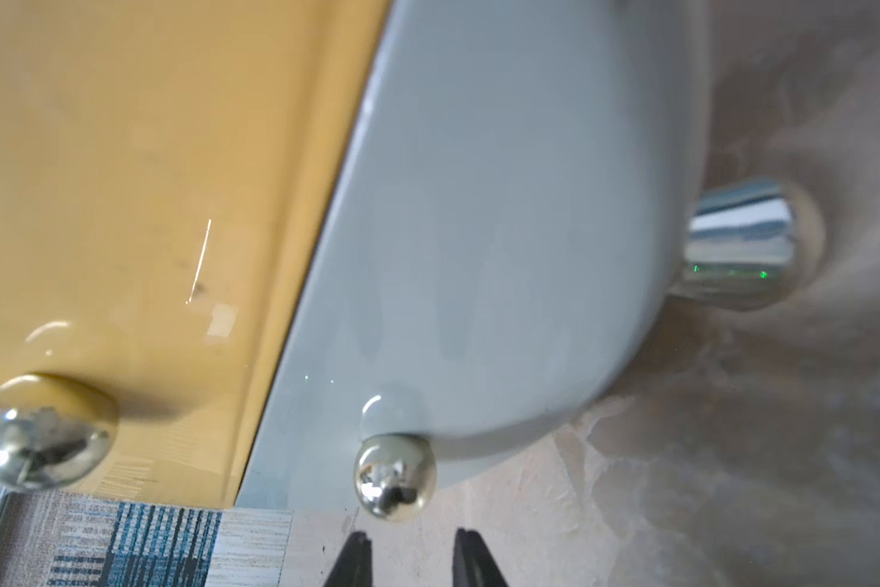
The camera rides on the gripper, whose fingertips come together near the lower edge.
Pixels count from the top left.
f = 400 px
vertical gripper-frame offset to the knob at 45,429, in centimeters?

up: 4.6 cm

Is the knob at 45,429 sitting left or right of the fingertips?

left

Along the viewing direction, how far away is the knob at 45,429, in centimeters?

approx. 6.4 cm

